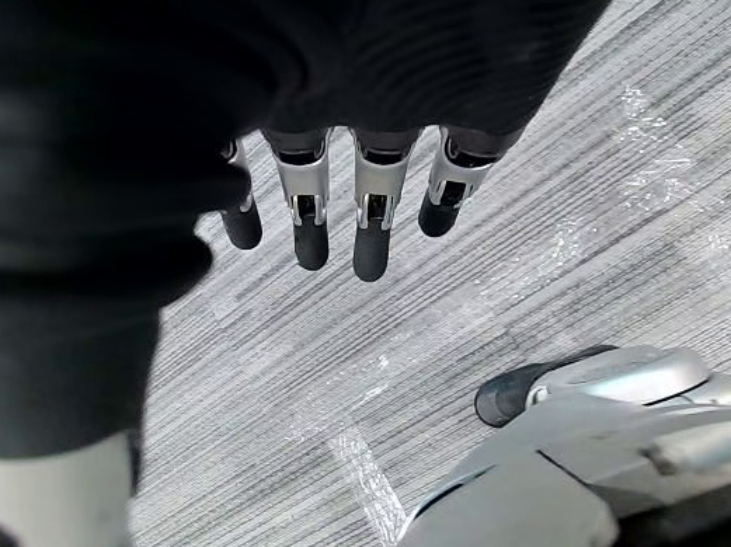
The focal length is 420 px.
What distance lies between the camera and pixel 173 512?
0.682m

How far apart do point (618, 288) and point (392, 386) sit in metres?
0.300

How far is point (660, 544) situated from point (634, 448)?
0.141ft

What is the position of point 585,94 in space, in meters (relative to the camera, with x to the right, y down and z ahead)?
(0.270, -0.220, 0.550)

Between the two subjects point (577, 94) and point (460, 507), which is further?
point (577, 94)

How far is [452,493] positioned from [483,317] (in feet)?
1.388

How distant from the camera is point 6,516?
5.3cm

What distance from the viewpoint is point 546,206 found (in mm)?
548

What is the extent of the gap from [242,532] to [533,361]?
1.667 ft

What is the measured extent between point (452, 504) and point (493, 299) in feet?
1.435

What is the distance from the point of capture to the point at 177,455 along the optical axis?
690 millimetres

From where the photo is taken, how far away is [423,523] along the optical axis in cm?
13.7

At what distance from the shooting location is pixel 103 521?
64mm

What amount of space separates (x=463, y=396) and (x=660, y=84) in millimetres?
440

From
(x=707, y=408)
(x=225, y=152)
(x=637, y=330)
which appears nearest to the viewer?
(x=225, y=152)

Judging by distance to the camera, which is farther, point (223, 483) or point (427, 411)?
point (223, 483)

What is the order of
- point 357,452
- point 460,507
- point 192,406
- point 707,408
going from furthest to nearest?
1. point 192,406
2. point 357,452
3. point 707,408
4. point 460,507

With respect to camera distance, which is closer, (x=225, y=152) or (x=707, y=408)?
(x=225, y=152)

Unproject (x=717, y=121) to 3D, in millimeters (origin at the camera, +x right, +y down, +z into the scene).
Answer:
(396, -171, 506)

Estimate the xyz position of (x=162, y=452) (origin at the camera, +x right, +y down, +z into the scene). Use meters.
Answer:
(-0.354, 0.312, 0.702)

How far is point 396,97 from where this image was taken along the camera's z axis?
7.2 centimetres

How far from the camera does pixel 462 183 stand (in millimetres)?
139

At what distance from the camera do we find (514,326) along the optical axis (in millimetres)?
543
